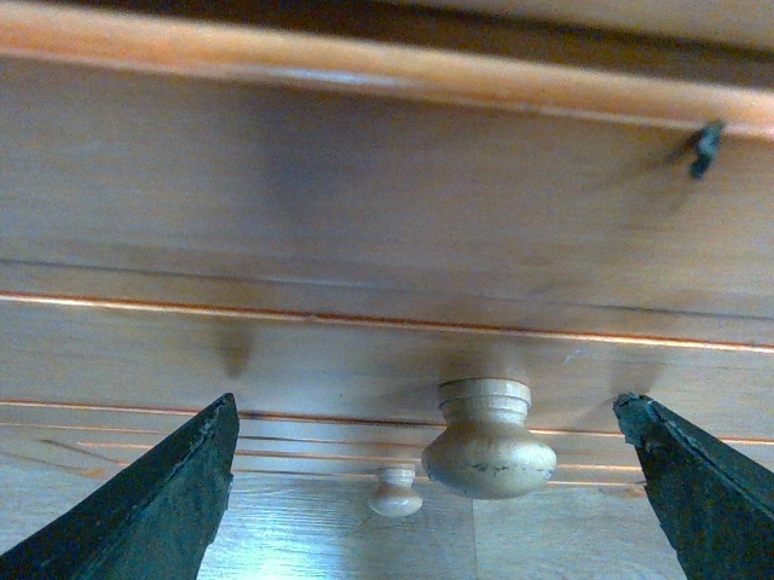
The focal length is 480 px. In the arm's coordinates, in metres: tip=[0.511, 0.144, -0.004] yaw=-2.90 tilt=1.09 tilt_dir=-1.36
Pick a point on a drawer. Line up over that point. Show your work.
Drawer: pixel (302, 349)
Spot straight below the gripper: (425, 403)
Gap right in the image ≈ -0.024 m
Gap up in the image ≈ 0.000 m
Image right, in the arm's axes = (cos(yaw), sin(yaw)) = (cos(-2.90), sin(-2.90)) = (-0.971, -0.239)
Image up, in the arm's axes = (-sin(yaw), cos(yaw)) = (0.239, -0.971)
Move = gap right × image right + gap up × image up = -0.024 × (-0.971, -0.239) + 0.000 × (0.239, -0.971) = (0.023, 0.006) m
Goal = tip + move = (0.511, 0.144) + (0.023, 0.006) = (0.534, 0.150) m
Length of the move = √(0.023² + 0.006²) = 0.024 m
Already lined up (within 0.02 m)? 0.024 ≥ 0.02, so no
